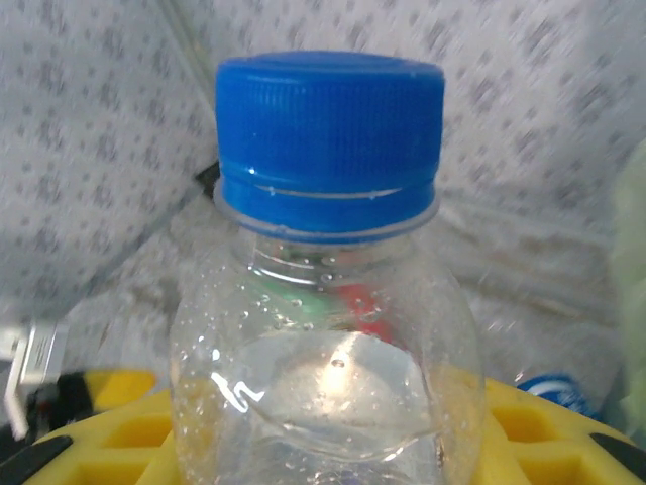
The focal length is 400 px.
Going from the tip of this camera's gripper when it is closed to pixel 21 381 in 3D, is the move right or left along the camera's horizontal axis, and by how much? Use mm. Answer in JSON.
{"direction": "left", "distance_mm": 209}

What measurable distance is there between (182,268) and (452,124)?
1.580 ft

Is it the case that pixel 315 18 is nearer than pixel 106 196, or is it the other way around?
pixel 315 18

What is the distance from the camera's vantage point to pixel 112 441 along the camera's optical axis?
0.062 meters

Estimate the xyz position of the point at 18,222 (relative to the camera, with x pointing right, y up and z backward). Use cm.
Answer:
(-48.4, 3.2, -61.7)

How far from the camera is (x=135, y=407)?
0.238ft

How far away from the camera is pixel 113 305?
2.131ft

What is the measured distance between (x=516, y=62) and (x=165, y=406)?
0.494 metres

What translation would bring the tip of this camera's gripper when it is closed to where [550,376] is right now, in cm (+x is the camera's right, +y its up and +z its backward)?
(19.9, -8.2, -25.1)

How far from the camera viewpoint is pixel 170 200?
0.817 m

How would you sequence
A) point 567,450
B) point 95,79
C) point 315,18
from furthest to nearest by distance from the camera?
1. point 95,79
2. point 315,18
3. point 567,450

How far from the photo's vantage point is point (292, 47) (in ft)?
2.019

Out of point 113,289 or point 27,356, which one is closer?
point 27,356

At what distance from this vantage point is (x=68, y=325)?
64.6 cm

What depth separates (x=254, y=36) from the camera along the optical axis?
64.6cm

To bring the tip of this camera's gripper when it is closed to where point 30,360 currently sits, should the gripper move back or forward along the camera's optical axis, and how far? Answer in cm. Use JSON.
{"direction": "forward", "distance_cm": 17.9}

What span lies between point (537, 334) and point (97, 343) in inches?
24.06

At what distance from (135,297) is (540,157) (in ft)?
2.093

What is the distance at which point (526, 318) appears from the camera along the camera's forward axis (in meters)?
0.450

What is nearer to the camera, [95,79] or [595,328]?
[595,328]

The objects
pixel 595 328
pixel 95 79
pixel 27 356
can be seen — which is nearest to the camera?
pixel 27 356

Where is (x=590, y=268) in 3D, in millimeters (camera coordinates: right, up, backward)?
(322, -31, -471)

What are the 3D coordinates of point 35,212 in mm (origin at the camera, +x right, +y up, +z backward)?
(-467, 49, -631)

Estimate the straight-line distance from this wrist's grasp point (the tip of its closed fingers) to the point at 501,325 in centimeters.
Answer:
41.7

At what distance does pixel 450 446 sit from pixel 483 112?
517 mm

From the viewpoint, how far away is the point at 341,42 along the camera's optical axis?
1.822 ft

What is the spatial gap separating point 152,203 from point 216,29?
34.9 cm
